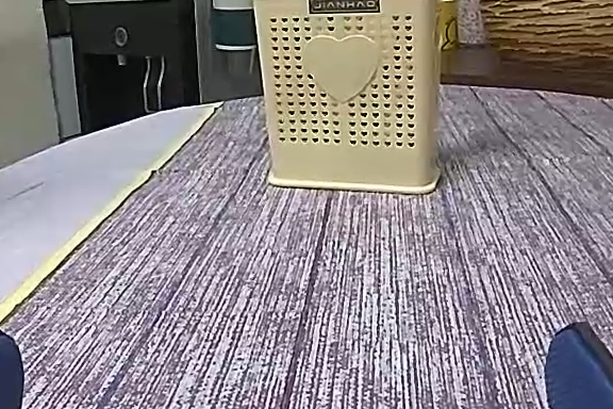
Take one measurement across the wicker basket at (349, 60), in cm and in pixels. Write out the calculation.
Actual size ≈ 13.3 cm
Edges: (264, 88), (438, 88)
Apparent size = 438 - 264 = 174 px
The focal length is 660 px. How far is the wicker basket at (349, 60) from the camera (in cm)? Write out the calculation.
Distance = focal length × actual size / apparent size = 660 × 13.3 / 174 = 50.4 cm
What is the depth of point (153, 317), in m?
0.326
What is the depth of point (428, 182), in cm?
49.0
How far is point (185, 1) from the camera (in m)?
1.066
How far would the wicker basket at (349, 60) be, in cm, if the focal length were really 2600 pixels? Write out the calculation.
Distance = focal length × actual size / apparent size = 2600 × 13.3 / 174 = 198.7 cm
